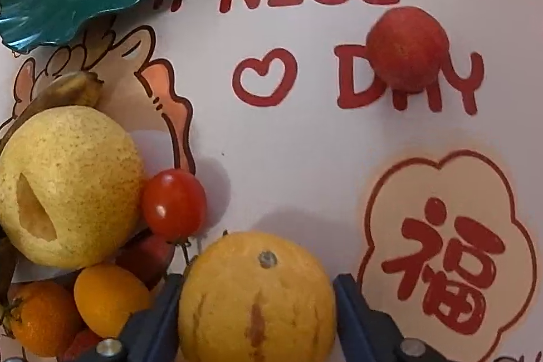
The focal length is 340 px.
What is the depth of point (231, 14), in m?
0.158
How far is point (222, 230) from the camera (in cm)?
14.2
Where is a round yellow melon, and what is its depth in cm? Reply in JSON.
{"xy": [259, 314], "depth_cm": 8.8}
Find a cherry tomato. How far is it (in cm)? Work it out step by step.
Pixel: (174, 202)
Opposite edges: (158, 238), (190, 174)
Size in pixels = √((190 - 158)² + (238 - 174)²) = 72 px
Real size ≈ 2.8 cm
Depth = focal length · real size / size in pixels = 340 · 2.8 / 72 = 13.2 cm
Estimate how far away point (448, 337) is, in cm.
11.2
